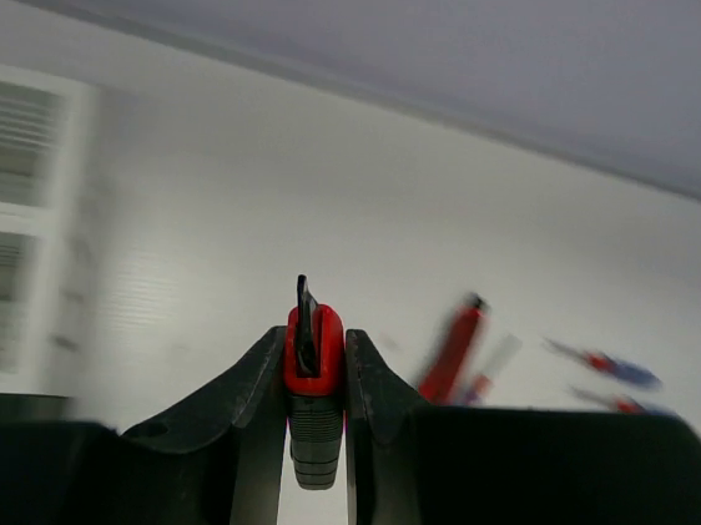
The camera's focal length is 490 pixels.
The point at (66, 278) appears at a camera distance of 374 mm.
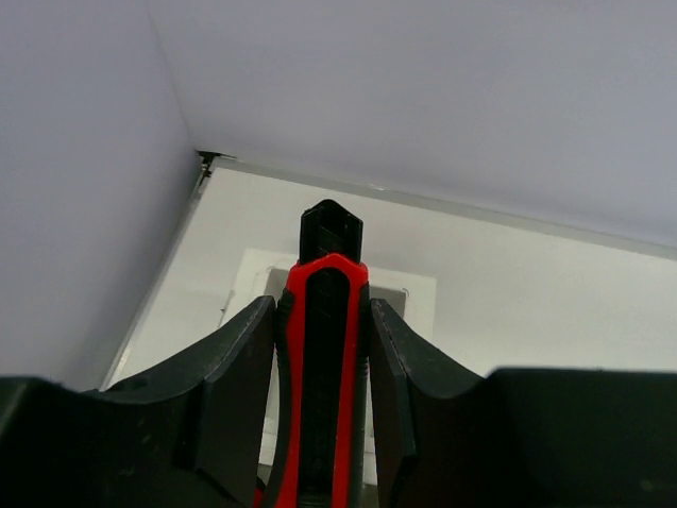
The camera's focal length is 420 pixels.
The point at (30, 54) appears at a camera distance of 237 mm.
